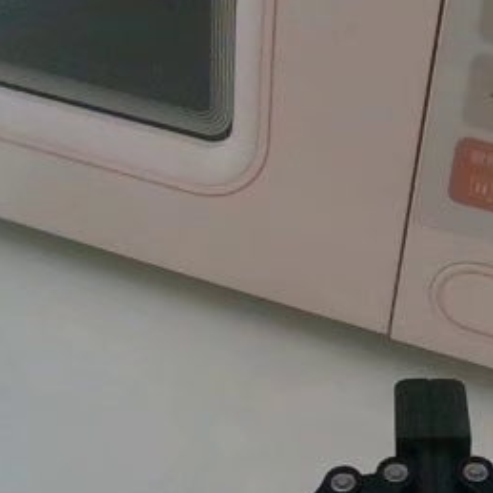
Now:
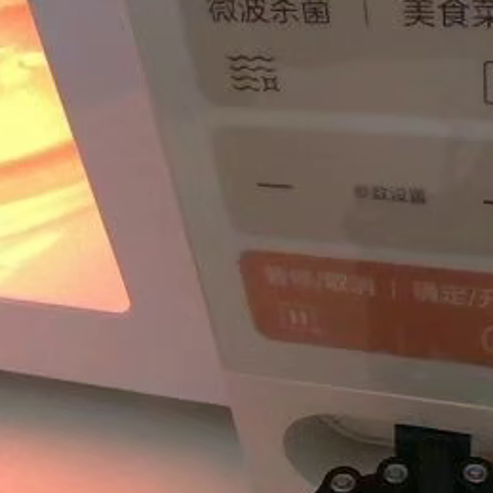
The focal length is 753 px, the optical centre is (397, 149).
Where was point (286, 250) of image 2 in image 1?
[491, 140]
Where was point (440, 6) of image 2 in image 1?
out of view
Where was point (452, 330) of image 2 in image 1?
out of view
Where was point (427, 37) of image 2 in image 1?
out of view
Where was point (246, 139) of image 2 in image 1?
out of view
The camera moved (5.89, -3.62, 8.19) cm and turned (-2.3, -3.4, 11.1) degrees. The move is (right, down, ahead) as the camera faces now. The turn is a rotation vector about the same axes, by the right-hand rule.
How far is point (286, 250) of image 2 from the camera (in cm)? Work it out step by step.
In image 1: (491, 140)
Lens distortion: small
Without the rotation = (491, 140) rotated by (2.3, 3.4, -11.1) degrees = (530, 87)
Parallax in x = 530 − 286 = 244 px
Pixels from centre = 530 − 397 = 133 px
Depth = (focal length × move right − pixels from centre × move ahead) / parallax = (753 × 5.89 − 133 × 8.19) / 244 = (4435.17 − 1089.27) / 244 = 3345.9 / 244 = 13.7 cm
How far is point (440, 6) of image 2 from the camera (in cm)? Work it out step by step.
In image 1: out of view, so can't triangulate
Estimated depth ≈ 10.5 cm
